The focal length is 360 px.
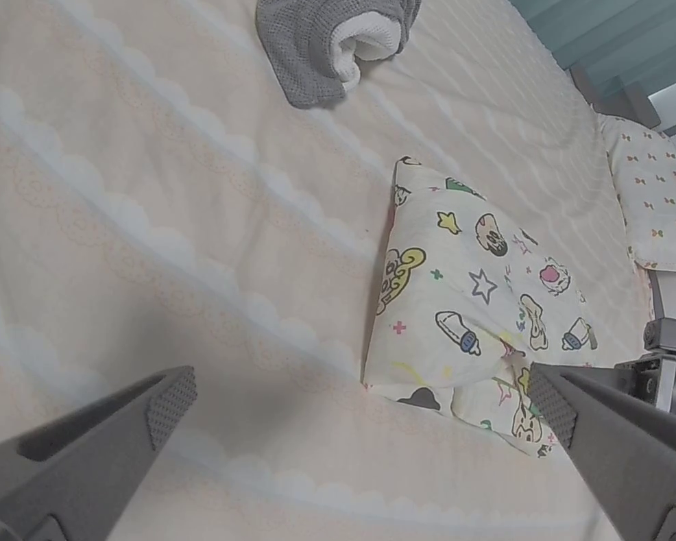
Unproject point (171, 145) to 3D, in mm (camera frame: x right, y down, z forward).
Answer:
(-95, -67, 182)

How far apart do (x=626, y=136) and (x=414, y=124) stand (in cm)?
120.9

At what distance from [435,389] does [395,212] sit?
0.420ft

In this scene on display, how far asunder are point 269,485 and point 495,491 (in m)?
0.214

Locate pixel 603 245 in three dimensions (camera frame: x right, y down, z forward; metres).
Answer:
(0.577, -0.032, 0.657)

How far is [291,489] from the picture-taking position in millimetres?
183

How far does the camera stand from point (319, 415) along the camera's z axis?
202 mm

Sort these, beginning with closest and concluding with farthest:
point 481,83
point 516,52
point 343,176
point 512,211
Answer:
point 343,176
point 512,211
point 481,83
point 516,52

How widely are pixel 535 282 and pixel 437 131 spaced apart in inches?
7.34

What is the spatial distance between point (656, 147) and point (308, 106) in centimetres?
144.9

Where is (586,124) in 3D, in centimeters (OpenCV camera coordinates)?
(80.2, -43.7, 91.3)

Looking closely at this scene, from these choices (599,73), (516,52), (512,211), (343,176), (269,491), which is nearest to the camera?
(269,491)

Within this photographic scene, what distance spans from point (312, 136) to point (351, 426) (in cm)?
19.7

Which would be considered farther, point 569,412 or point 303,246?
point 303,246

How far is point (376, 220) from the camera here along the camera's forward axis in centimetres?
26.5

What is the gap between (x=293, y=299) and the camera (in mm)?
210

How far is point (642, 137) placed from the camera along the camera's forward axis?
984 mm

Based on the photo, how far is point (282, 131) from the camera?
232 millimetres

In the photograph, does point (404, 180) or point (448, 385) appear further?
point (404, 180)

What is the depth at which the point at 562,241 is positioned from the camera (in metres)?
0.493

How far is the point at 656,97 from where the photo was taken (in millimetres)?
1190

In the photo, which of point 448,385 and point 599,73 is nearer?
point 448,385

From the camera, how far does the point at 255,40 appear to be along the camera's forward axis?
0.230m
